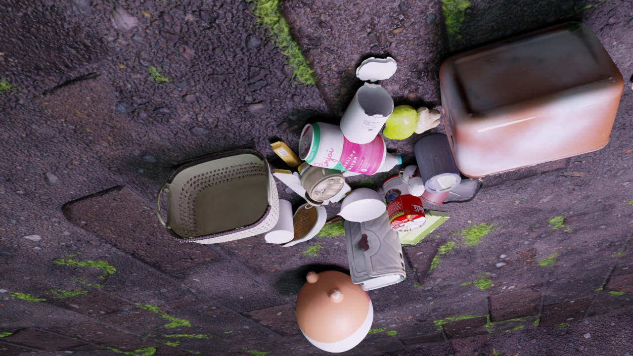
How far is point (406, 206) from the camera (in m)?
1.07
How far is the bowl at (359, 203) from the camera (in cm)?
115.6
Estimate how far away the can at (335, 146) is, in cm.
92.6
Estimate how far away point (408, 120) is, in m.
0.89
